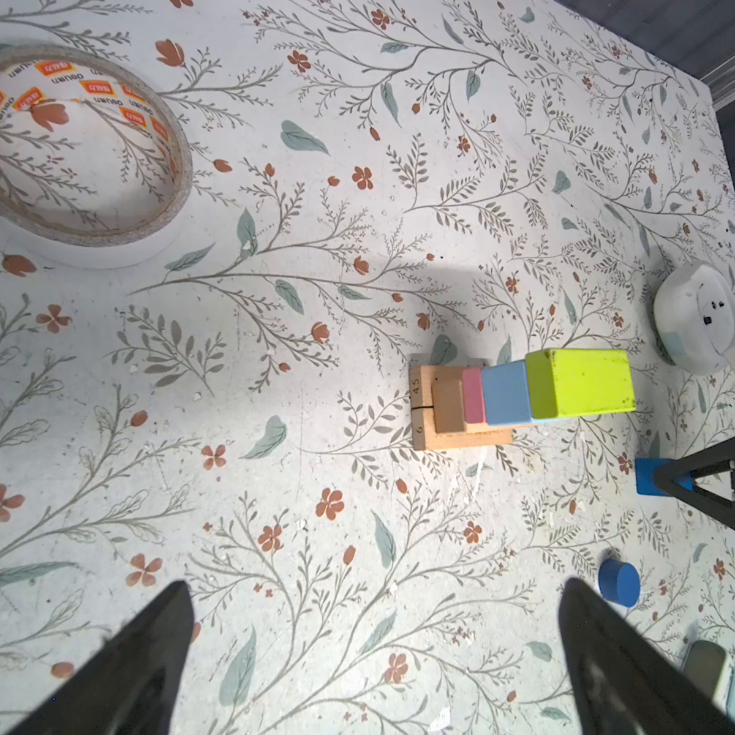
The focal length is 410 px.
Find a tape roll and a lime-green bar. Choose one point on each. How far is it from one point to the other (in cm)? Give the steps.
Tape roll: pixel (66, 141), depth ≈ 20.3 cm
Lime-green bar: pixel (580, 381), depth ≈ 19.4 cm
Difference across the image ≈ 27.2 cm
Depth difference = 20.3 - 19.4 = 0.9 cm
Straight-line distance = √(difference across the image² + depth difference²) = √(27.2² + 0.9²) = 27.2 cm
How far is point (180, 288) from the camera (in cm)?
21.7
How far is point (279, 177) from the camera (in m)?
0.255
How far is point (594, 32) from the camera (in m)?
0.471
